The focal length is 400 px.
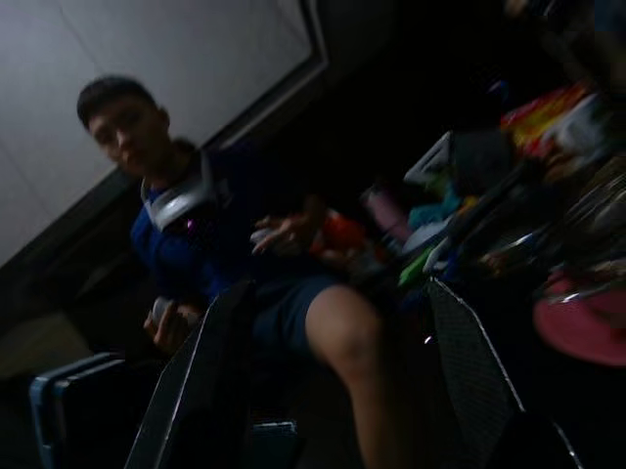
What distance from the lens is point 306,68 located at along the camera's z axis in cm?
103.2

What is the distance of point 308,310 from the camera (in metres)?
0.762

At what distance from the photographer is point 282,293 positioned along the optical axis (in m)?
0.880

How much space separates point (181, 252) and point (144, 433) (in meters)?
0.974

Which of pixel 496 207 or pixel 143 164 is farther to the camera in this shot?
pixel 143 164

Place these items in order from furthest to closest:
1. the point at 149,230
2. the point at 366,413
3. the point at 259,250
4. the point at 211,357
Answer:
the point at 149,230 → the point at 259,250 → the point at 366,413 → the point at 211,357

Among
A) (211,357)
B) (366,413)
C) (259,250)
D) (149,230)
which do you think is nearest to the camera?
(211,357)

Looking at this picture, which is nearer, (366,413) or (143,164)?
(366,413)

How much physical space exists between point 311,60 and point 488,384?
105.4 centimetres

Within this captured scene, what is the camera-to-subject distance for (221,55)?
106.2 cm

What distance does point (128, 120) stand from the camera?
0.942 meters

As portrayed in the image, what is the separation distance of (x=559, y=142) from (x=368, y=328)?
448 mm

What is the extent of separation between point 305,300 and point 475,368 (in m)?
0.717

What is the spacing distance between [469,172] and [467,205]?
0.183 metres

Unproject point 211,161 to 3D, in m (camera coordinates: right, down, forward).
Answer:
(-0.237, -0.155, 0.918)

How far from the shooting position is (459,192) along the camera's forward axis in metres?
0.819

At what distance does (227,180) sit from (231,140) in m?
0.256

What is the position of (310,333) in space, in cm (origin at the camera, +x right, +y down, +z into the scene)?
(-0.5, 19.8, 73.5)

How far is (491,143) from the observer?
77.0cm

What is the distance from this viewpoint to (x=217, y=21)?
1.031 meters

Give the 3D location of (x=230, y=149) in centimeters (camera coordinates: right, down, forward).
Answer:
(-20.0, -19.1, 94.8)

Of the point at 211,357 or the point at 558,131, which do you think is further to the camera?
the point at 558,131

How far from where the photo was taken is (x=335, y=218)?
111.0 cm
